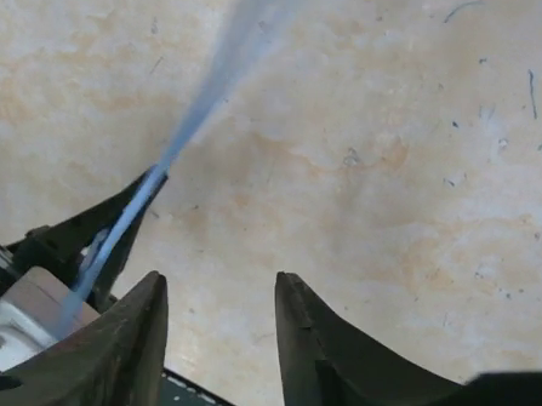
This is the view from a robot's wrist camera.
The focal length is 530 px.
Q1. distance from the surface at (501, 184) to the surface at (340, 250)? A rough figure will do.
A1. Best guess: 11 centimeters.

Q2. Depth estimate for the surface at (0, 309), please. A rough figure will do.
A2. 20 centimeters from the camera.

Q3. What's the depth of the surface at (72, 236) in this frame? A rough figure will do.
A3. It's roughly 29 centimeters from the lens.

Q4. What distance separates the surface at (60, 352) from the camera? A rough figure will do.
A4. Maybe 9 centimeters.

Q5. Can you tell me which is farther away, the surface at (340, 250) or the surface at (263, 387)?
A5. the surface at (263, 387)

Q6. Is distance camera to the surface at (501, 184) smaller than 20 centimeters?
A6. no

Q7. depth from camera for the surface at (465, 320)
A rough figure will do.
A7. Somewhere near 34 centimeters.

